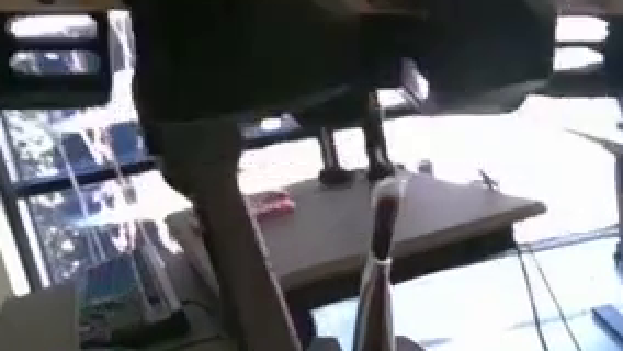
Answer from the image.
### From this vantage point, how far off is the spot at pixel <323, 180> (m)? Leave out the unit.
1.39

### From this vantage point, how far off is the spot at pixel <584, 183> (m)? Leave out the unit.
3.47

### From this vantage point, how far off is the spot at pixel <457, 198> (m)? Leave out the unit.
1.05

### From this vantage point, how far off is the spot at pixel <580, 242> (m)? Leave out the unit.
3.54

